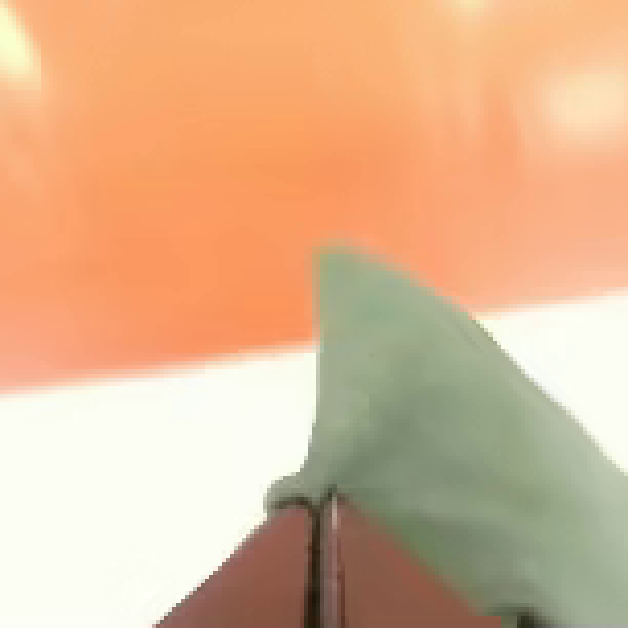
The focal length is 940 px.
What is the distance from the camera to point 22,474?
545 mm

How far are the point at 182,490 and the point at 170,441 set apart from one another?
0.101 ft

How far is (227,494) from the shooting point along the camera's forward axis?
1.722 feet

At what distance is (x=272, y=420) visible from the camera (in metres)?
0.542

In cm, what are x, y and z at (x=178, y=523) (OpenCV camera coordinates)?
(-7.6, 11.7, 52.3)

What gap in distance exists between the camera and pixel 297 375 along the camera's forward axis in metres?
0.552

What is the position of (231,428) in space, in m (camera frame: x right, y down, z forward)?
(-0.048, 0.067, 0.542)

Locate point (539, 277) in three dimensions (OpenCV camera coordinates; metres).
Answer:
(0.132, -0.022, 0.553)

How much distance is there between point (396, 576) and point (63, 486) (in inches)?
16.70

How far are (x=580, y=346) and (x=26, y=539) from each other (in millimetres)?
333

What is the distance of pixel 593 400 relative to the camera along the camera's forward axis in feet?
1.711

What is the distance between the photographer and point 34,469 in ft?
1.789

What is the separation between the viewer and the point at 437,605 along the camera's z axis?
138mm

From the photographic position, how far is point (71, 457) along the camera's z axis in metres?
0.547

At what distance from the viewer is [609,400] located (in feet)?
1.707

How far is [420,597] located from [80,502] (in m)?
0.425

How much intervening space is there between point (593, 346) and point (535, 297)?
0.044 metres

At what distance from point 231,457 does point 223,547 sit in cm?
5.1
